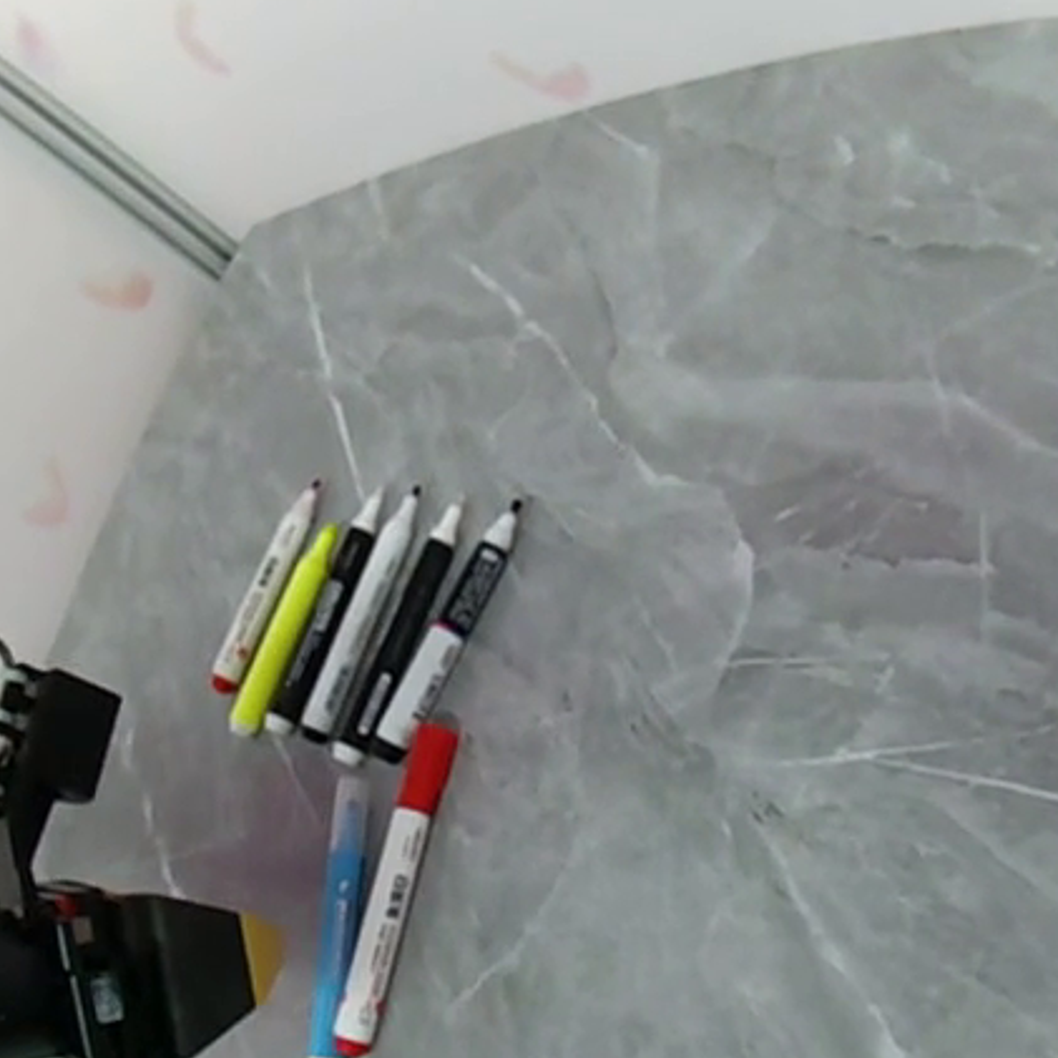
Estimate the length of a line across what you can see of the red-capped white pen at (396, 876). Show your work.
Physical span ≈ 14.7 cm
Endpoints: (346, 1057), (440, 724)
Span in the image = √((440 − 346)² + (1057 − 724)²) = 346 px
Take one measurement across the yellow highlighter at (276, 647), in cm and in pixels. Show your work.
Physical span ≈ 12.1 cm
Endpoints: (237, 735), (330, 526)
Span in the image = √((330 − 237)² + (735 − 526)²) = 229 px
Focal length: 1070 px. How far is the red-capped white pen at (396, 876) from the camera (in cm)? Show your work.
Distance from the camera = focal length × physical span / span in the image = 1070 × 14.7 / 346 = 45.5 cm
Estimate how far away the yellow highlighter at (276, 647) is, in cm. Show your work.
Distance from the camera = focal length × physical span / span in the image = 1070 × 12.1 / 229 = 56.5 cm
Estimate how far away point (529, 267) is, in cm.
57.2
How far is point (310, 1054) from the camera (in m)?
0.442
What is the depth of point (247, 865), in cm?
51.2
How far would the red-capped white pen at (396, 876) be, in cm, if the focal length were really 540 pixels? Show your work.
Distance from the camera = focal length × physical span / span in the image = 540 × 14.7 / 346 = 22.9 cm
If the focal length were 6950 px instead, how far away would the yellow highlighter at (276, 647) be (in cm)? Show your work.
Distance from the camera = focal length × physical span / span in the image = 6950 × 12.1 / 229 = 367.2 cm
